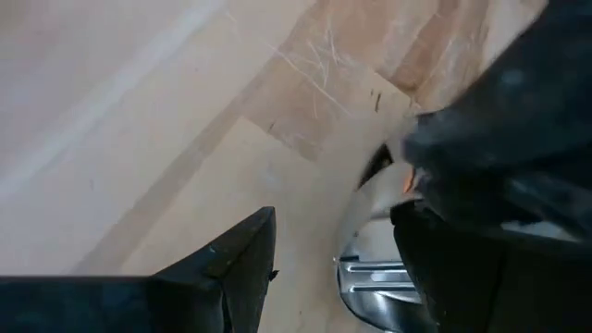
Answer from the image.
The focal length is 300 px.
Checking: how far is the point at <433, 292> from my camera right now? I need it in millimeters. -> The camera is separated from the point at <433, 292> by 83 millimeters.
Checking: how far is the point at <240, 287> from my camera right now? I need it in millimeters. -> The camera is separated from the point at <240, 287> by 67 millimeters.
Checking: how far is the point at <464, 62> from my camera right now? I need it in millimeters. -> The camera is separated from the point at <464, 62> by 228 millimeters.
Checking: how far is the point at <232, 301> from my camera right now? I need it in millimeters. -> The camera is separated from the point at <232, 301> by 63 millimeters.
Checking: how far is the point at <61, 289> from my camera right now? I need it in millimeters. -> The camera is separated from the point at <61, 289> by 34 millimeters.
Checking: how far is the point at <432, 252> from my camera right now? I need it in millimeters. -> The camera is separated from the point at <432, 252> by 82 millimeters.
